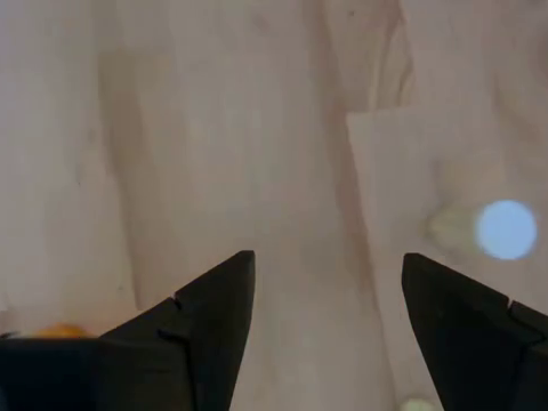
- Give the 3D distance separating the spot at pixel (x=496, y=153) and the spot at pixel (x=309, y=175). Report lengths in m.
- Best guess: 0.119 metres.
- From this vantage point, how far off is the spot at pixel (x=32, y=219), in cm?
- 22.4 centimetres or so.
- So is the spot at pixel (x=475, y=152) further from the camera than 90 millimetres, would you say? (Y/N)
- Y
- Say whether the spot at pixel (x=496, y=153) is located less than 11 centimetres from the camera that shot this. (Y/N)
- N
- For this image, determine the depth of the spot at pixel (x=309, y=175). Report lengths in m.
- About 0.224 metres from the camera.
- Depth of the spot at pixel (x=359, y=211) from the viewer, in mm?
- Maybe 222 millimetres.
